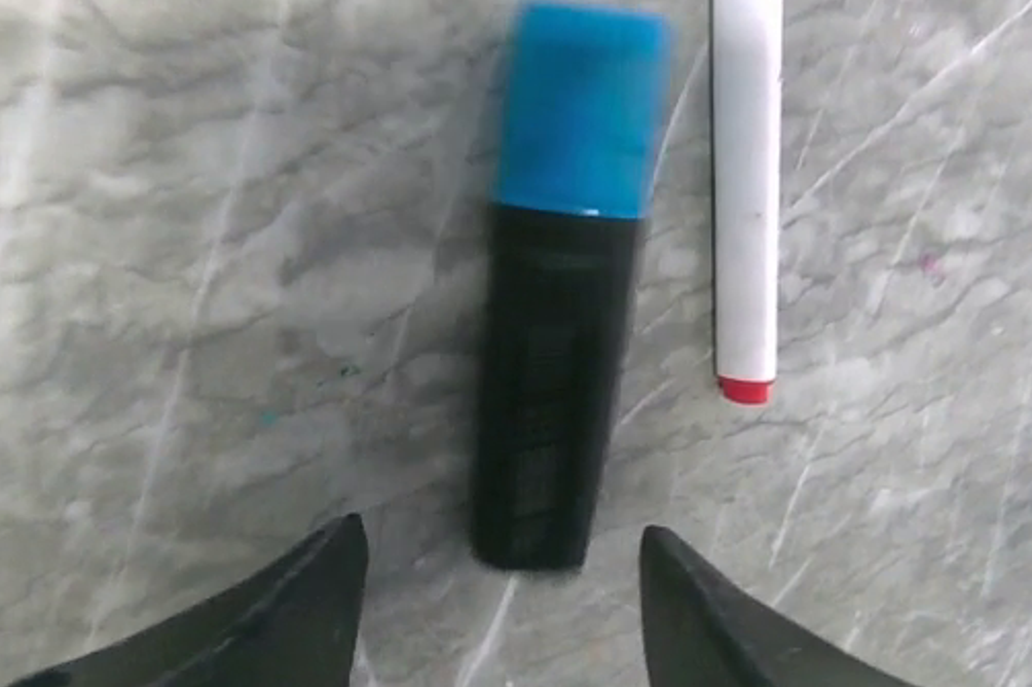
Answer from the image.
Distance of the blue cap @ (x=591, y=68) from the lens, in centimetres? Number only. 13.0
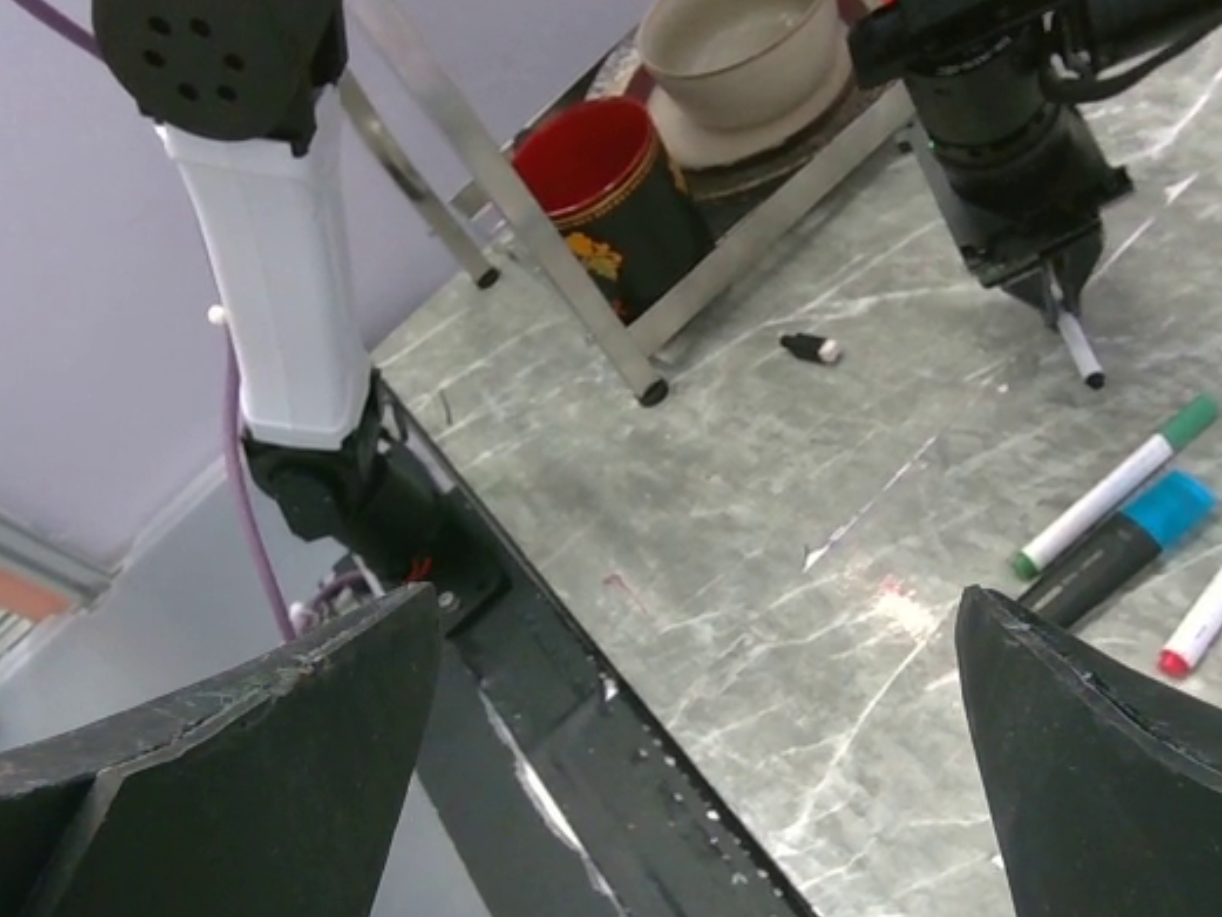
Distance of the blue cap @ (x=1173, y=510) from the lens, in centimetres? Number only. 40.5
